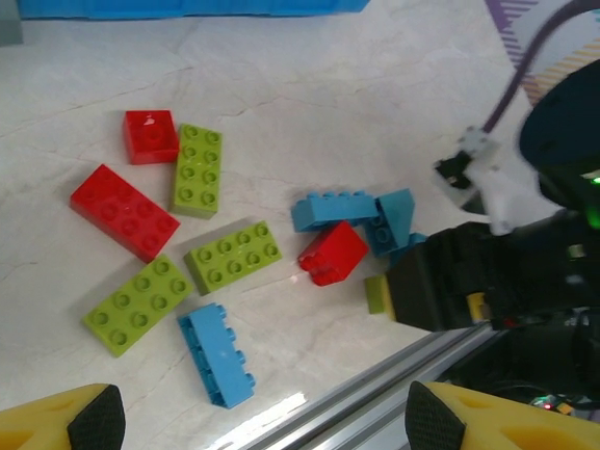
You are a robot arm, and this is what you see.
(1) If x increases rightward in the image, is the image x of the light blue brick at pixel [229, 385] minus the image x of the red block at pixel [132, 218] positive or negative? Return JSON.
Solution: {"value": "positive"}
(2) Approaching the light blue brick at pixel [229, 385] to sweep it apart from the red block at pixel [132, 218]: come at it from the left or right, in camera terms? Return JSON.
Solution: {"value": "left"}
(3) If a grasp were aimed at the exact centre of this view, on which side of the red plastic brick at pixel [150, 135] would the gripper close, right or left? Return JSON.
Solution: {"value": "right"}
(4) Is the red plastic brick at pixel [150, 135] lost if only the left half of the frame is kept? Return JSON.
Solution: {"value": "no"}
